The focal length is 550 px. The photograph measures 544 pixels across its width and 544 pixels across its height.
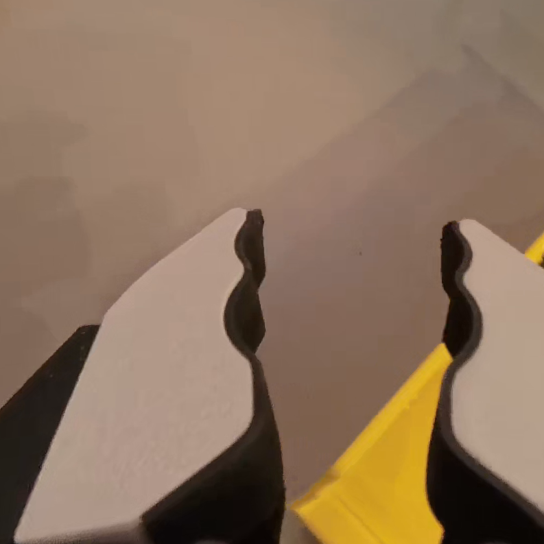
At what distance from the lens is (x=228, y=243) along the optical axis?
114mm

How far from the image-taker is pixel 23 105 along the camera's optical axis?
1.050 feet

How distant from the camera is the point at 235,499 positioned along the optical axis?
0.072 metres

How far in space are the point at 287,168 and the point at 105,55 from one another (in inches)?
4.86

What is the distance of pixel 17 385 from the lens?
0.274 m

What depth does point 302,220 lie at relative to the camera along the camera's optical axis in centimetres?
31.3

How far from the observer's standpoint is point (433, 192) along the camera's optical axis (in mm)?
327

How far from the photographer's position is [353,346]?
0.292 m

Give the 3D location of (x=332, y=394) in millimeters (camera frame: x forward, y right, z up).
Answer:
(283, 33, -62)

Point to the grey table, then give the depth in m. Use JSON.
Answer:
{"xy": [49, 68], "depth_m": 0.329}

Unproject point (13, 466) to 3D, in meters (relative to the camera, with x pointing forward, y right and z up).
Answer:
(0.074, -0.031, -0.024)

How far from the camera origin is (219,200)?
0.312m
